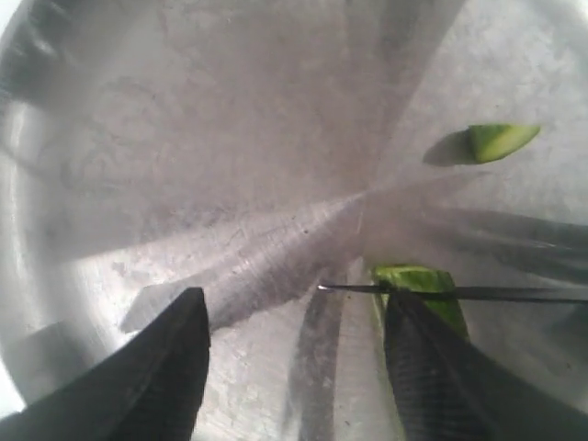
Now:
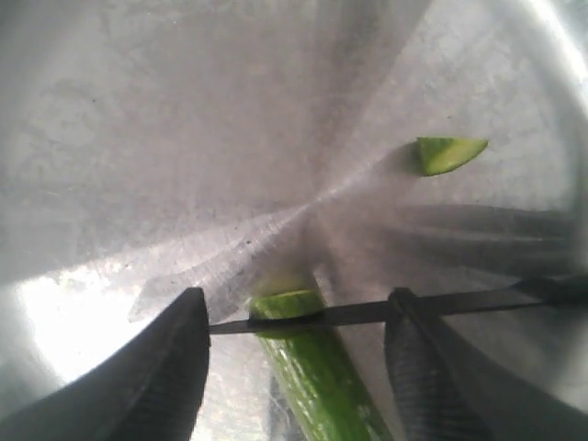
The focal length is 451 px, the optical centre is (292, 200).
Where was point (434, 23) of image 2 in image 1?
[477, 16]
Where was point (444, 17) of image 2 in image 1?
[487, 11]
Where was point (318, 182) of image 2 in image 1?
[371, 171]
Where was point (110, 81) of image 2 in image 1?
[169, 77]
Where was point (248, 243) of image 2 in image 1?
[305, 231]
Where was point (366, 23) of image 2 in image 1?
[412, 18]
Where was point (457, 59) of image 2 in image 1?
[502, 50]
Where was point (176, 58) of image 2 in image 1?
[232, 54]
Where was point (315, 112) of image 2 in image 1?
[366, 104]
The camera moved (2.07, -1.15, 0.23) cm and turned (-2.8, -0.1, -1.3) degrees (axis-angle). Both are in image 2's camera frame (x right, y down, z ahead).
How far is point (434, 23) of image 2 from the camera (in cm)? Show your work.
In image 1: (477, 16)
Lens distortion: small
With the camera's turn undone = (477, 16) rotated by (2.8, 0.1, 1.3) degrees = (486, -6)
Parallax in x = 486 - 434 = 52 px
Pixels from centre = 486 - 292 = 194 px
Depth = (focal length × move right - pixels from centre × move ahead) / parallax = (451 × 2.07 - 194 × 0.23) / 52 = (933.57 - 44.62) / 52 = 888.95 / 52 = 17.1 cm
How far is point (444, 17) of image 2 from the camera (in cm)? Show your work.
In image 1: (487, 11)
Lens distortion: small
With the camera's turn undone = (487, 11) rotated by (2.8, 0.1, 1.3) degrees = (497, -11)
Parallax in x = 497 - 444 = 53 px
Pixels from centre = 497 - 292 = 205 px
Depth = (focal length × move right - pixels from centre × move ahead) / parallax = (451 × 2.07 - 205 × 0.23) / 53 = (933.57 - 47.15) / 53 = 886.42 / 53 = 16.7 cm
